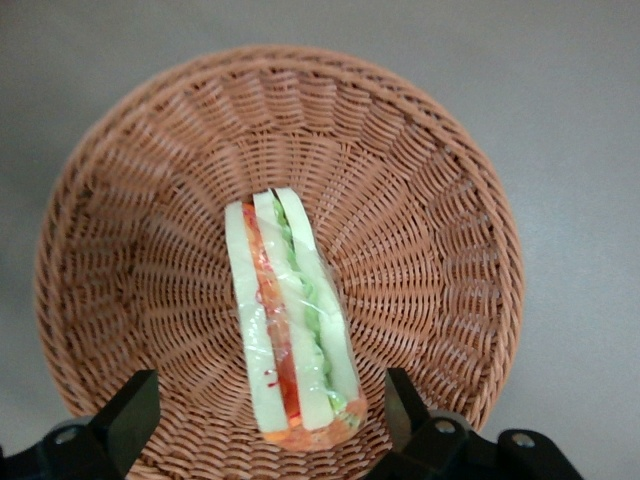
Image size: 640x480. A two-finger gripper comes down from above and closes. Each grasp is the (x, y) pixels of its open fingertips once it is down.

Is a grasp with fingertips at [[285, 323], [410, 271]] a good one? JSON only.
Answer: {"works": false, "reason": "finger_hits_object"}

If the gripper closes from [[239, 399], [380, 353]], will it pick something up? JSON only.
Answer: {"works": true}

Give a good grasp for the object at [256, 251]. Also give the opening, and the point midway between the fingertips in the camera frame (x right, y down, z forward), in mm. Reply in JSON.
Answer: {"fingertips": [[228, 355], [369, 325]], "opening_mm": 72, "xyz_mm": [-12, 48, 194]}

